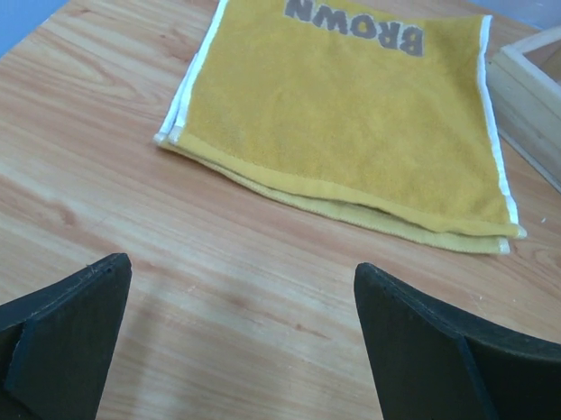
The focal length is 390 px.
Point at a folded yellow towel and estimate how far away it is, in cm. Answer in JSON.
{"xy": [342, 117], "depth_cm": 30.1}
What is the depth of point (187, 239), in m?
0.24
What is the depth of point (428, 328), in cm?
8.9
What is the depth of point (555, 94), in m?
0.29
